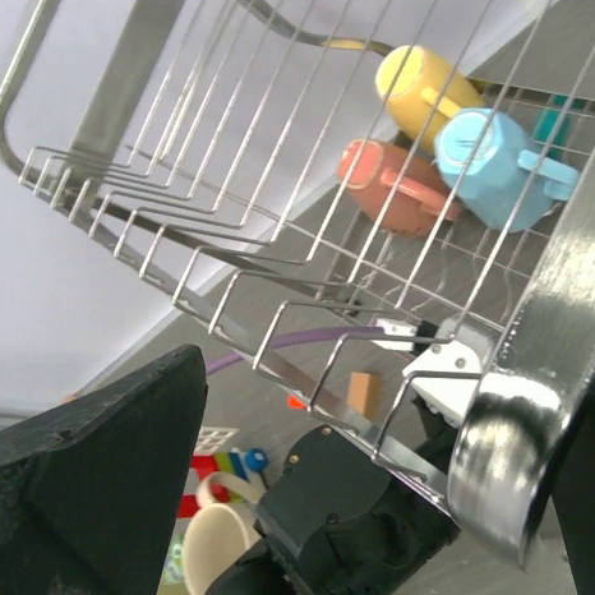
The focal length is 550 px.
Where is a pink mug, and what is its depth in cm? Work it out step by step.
Position in the image: (418, 202)
Opposite edges: (362, 139), (428, 230)
Size in the image = √((428 - 362)² + (230 - 139)²) = 112 px
Real size ≈ 11.3 cm
Depth = focal length × real size / size in the image = 550 × 11.3 / 112 = 55.5 cm
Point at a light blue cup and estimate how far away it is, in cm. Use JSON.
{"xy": [501, 161], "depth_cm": 43.5}
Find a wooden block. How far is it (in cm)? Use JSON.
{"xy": [365, 383], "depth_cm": 60.7}
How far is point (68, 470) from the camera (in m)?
0.083
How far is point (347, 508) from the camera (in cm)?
25.5
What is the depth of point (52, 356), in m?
0.893
